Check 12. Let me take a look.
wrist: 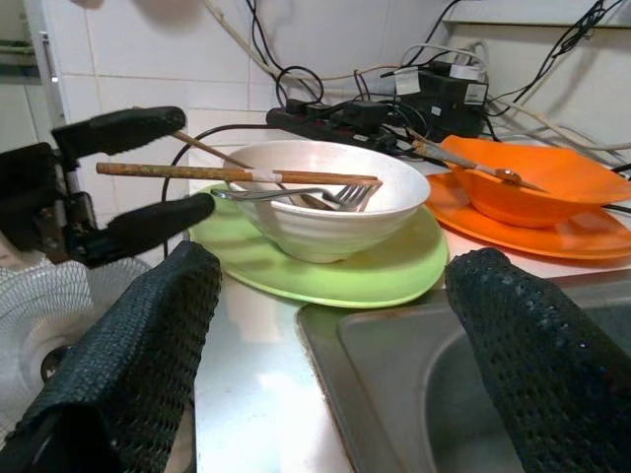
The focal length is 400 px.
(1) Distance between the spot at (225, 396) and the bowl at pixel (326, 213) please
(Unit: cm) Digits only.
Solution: 11.2
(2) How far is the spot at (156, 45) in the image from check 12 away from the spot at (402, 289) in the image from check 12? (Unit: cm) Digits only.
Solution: 70.3
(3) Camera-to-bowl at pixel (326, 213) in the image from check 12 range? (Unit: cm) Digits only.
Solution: 23.4
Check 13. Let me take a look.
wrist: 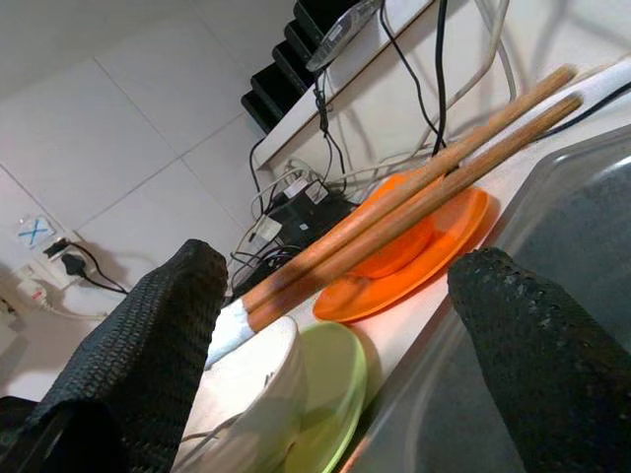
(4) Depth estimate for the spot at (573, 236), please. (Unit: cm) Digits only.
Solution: 32.4
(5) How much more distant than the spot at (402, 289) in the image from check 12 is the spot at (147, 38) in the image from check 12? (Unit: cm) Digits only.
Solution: 46.2
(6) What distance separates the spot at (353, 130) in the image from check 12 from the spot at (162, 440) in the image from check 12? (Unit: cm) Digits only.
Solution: 59.0
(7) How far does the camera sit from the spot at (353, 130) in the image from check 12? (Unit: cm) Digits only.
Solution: 61.8
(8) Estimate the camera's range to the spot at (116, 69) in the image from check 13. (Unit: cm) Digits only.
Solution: 85.1
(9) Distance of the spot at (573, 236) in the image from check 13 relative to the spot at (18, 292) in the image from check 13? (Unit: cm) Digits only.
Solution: 86.4
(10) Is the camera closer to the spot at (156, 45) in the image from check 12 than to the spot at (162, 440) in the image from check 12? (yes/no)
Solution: no
